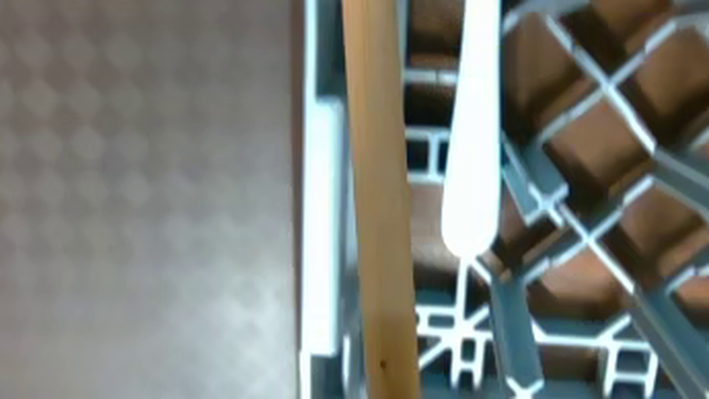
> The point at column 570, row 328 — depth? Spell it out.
Twenty-six centimetres.
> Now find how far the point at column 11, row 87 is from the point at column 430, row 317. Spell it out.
Nineteen centimetres.
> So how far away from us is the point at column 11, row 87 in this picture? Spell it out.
Twenty-seven centimetres.
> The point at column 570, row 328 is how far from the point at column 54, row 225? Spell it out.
Twenty-one centimetres.
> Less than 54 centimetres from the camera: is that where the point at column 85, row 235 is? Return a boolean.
True
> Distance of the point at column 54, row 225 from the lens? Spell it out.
Twenty-eight centimetres.
